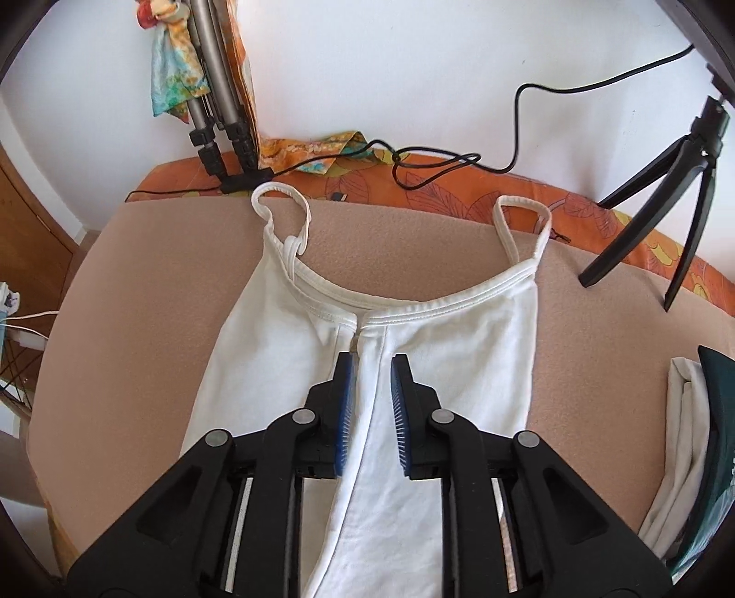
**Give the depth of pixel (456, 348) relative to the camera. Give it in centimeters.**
15.3cm.

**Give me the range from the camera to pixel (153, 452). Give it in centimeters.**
14.9cm.

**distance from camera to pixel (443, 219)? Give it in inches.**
8.9in.

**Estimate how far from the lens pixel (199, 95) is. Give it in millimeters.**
190mm.

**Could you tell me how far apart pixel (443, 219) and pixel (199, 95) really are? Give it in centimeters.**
26.6cm.

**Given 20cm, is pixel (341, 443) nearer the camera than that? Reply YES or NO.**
YES.

